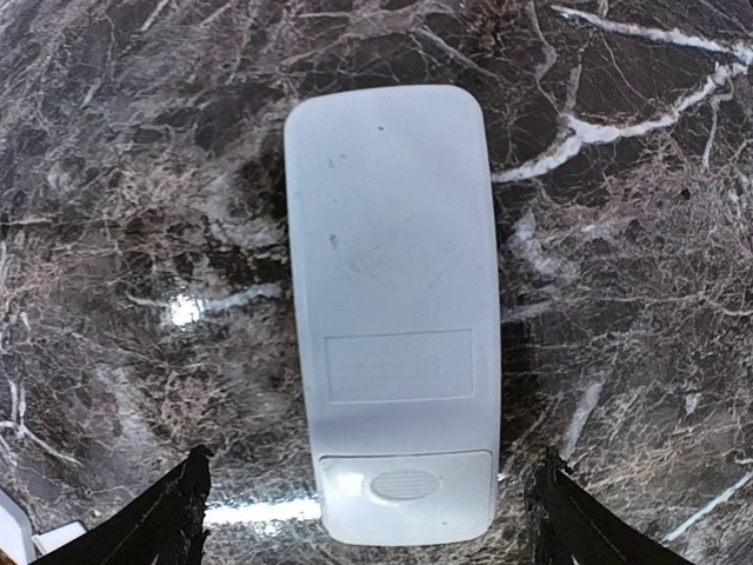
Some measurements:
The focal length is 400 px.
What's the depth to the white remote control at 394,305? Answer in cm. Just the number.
10.0
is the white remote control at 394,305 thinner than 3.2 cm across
no
